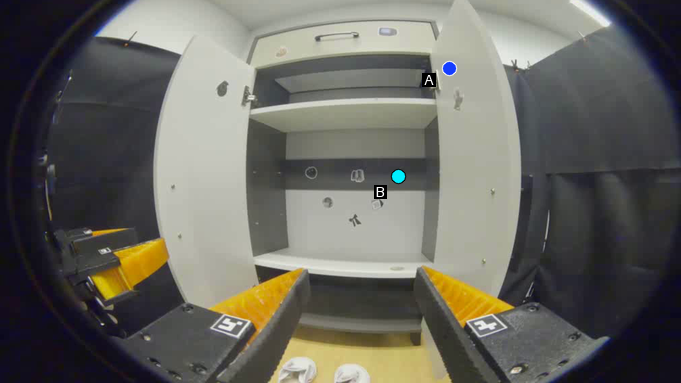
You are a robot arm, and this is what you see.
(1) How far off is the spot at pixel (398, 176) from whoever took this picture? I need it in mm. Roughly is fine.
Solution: 686 millimetres
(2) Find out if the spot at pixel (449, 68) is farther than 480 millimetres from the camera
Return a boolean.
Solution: False
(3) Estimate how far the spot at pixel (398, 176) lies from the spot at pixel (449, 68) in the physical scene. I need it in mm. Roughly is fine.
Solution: 435 millimetres
